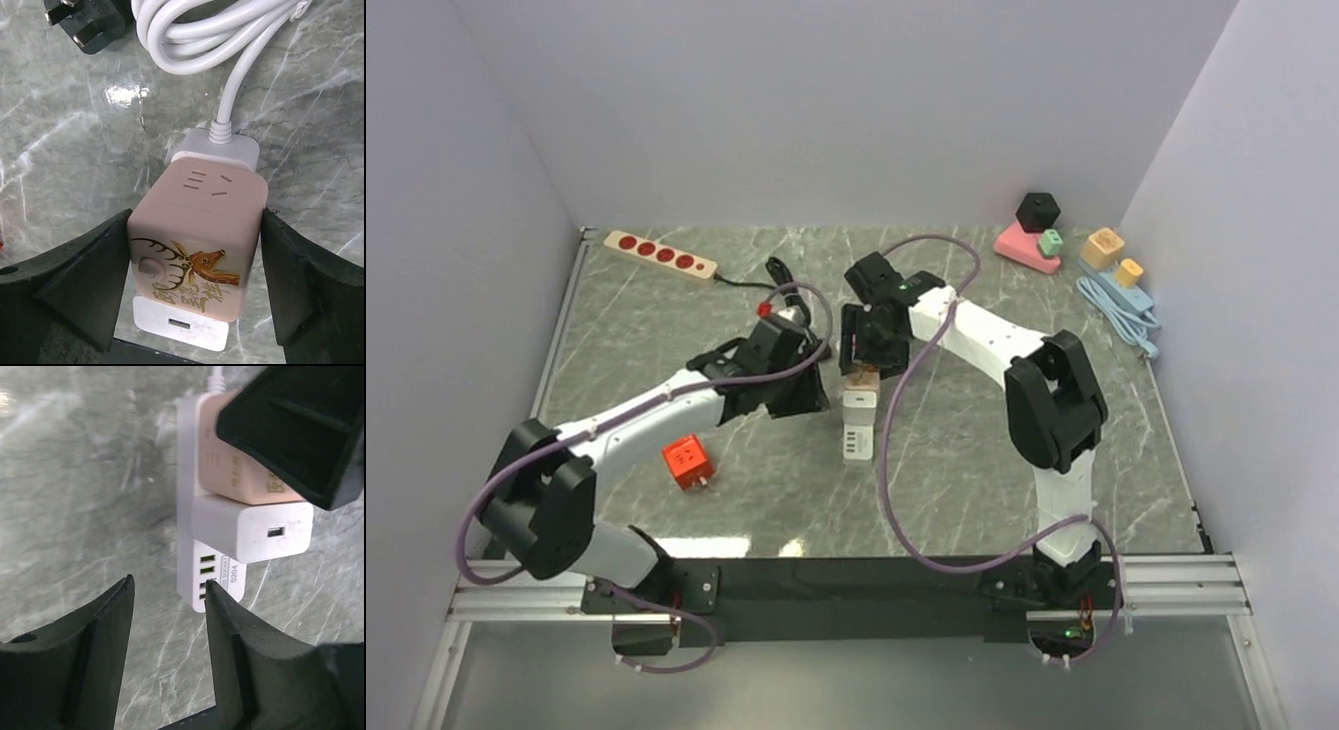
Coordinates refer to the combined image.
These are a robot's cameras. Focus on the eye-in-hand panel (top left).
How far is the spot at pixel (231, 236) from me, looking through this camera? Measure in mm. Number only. 120
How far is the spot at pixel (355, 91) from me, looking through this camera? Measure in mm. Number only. 150
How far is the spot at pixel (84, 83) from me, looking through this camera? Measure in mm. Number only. 202
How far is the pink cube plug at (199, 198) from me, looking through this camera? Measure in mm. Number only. 138
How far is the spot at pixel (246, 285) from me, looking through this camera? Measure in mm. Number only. 127
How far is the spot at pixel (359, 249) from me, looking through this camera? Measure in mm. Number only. 201
